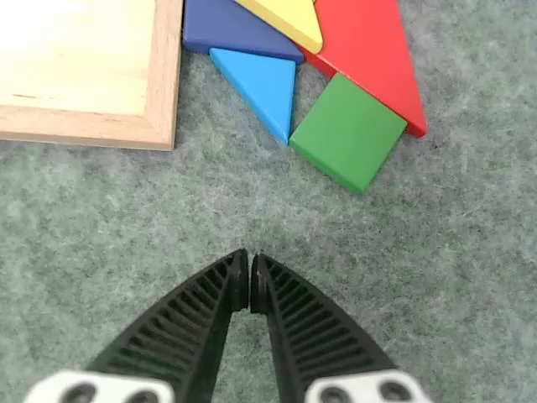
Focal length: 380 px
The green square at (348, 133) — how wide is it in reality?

around 3.5 cm

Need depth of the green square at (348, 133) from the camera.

around 14.4 cm

